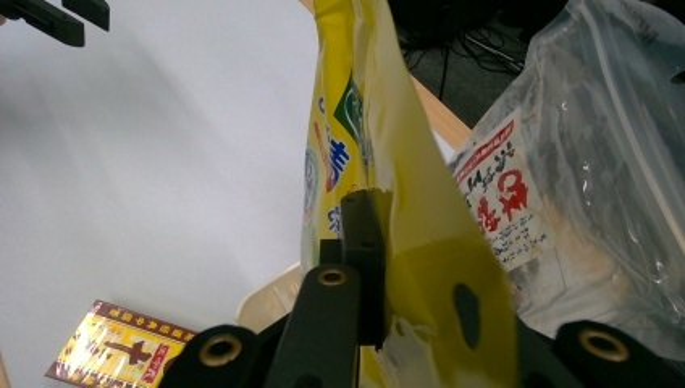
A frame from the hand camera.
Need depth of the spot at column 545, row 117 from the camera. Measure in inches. 7.8 inches
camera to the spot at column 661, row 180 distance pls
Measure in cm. 13.4 centimeters
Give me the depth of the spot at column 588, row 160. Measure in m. 0.163 meters
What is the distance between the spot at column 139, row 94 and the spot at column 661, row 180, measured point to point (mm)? 498 millimeters
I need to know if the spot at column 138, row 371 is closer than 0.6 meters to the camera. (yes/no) Yes
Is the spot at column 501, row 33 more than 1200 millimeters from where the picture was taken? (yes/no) Yes
